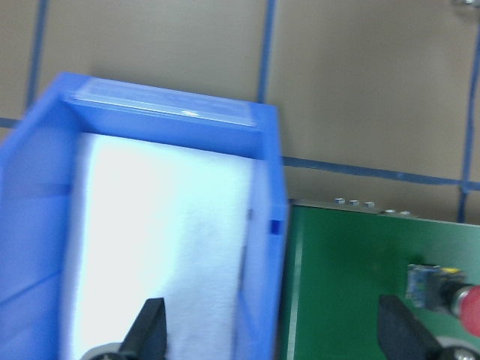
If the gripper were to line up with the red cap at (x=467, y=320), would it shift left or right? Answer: Right.
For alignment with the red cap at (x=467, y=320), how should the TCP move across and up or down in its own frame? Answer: Right: 15 centimeters / down: 5 centimeters.
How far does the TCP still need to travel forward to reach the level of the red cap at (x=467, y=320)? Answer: About 9 centimeters.
